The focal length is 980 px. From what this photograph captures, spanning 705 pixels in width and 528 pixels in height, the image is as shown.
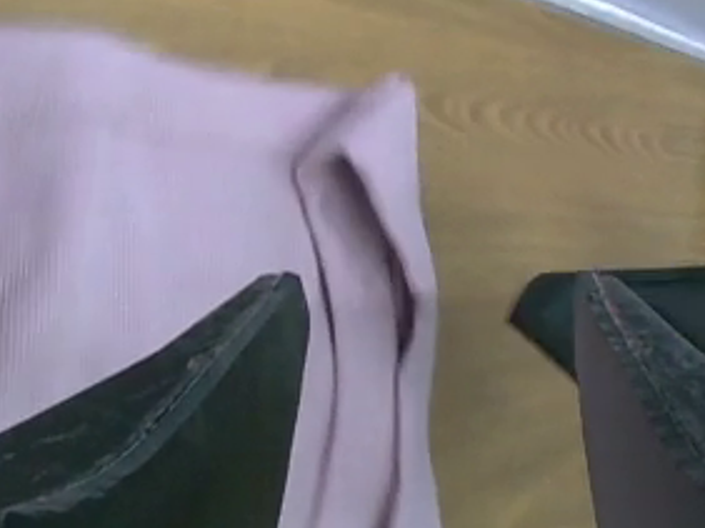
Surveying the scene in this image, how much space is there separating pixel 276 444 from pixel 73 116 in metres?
0.180

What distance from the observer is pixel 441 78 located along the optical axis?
0.405 metres

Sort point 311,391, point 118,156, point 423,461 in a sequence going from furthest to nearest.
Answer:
point 423,461, point 311,391, point 118,156

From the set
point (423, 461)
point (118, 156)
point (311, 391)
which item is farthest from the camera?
point (423, 461)

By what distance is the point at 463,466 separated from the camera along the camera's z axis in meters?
0.373

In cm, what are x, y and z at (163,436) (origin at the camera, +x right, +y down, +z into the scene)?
(-1.6, 1.5, 8.9)

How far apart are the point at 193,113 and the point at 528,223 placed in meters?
0.176

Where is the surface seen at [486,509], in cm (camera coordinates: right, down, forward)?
(5.2, 9.3, 37.9)

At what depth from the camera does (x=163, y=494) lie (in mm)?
87

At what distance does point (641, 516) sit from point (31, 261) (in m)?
0.211

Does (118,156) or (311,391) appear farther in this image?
(311,391)

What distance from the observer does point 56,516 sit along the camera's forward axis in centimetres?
6.7

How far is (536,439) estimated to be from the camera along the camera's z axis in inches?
16.06

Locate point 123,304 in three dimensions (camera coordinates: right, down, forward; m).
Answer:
(-0.063, 0.011, 0.286)

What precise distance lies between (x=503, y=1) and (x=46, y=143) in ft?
0.817

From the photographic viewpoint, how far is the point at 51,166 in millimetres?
278

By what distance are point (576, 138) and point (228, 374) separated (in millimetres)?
394

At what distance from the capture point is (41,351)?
0.267 m

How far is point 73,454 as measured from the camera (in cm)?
8.5

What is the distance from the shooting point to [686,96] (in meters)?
0.572

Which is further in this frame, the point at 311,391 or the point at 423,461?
the point at 423,461

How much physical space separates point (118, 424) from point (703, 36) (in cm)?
60.2
